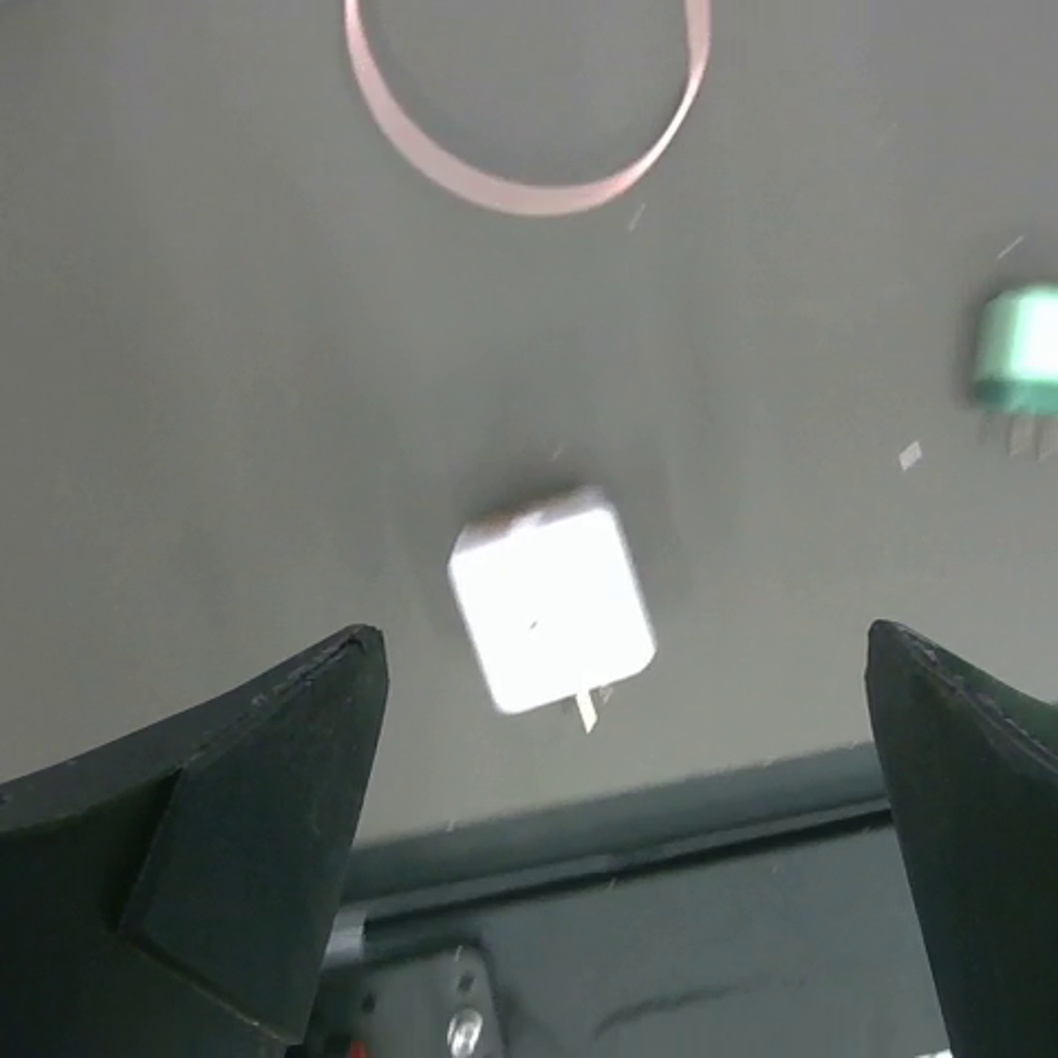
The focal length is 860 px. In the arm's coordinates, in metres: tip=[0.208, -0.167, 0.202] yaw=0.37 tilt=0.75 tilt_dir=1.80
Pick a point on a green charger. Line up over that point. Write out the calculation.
Green charger: at (1050, 342)
Spot straight below the gripper: (574, 535)
Gap right in the picture ~ 0.180 m
Gap up in the picture ~ 0.065 m
Picture right, in the arm's axes = (cos(yaw), sin(yaw)) = (cos(0.37), sin(0.37)) = (0.932, 0.362)
Picture up, in the arm's axes = (-sin(yaw), cos(yaw)) = (-0.362, 0.932)
Move = gap right * picture right + gap up * picture up = 0.180 * (0.932, 0.362) + 0.065 * (-0.362, 0.932) = (0.144, 0.126) m
New position = tip + move = (0.208, -0.167) + (0.144, 0.126) = (0.352, -0.041) m
Length of the move = sqrt(0.144**2 + 0.126**2) = 0.191 m
Already lined up (within 0.02 m)? 0.191 >= 0.02, so no
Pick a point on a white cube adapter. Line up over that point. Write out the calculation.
White cube adapter: at (541, 574)
Spot straight below the gripper: (574, 535)
Gap right in the picture ~ -0.010 m
Gap up in the picture ~ -0.012 m
Picture right, in the arm's axes = (cos(yaw), sin(yaw)) = (cos(0.37), sin(0.37)) = (0.932, 0.362)
Picture up, in the arm's axes = (-sin(yaw), cos(yaw)) = (-0.362, 0.932)
Move = gap right * picture right + gap up * picture up = -0.010 * (0.932, 0.362) + (-0.012) * (-0.362, 0.932) = (-0.005, -0.015) m
New position = tip + move = (0.208, -0.167) + (-0.005, -0.015) = (0.203, -0.182) m
Length of the move = sqrt((-0.005)**2 + (-0.015)**2) = 0.016 m
Already lined up (within 0.02 m)? 0.016 < 0.02, so yes
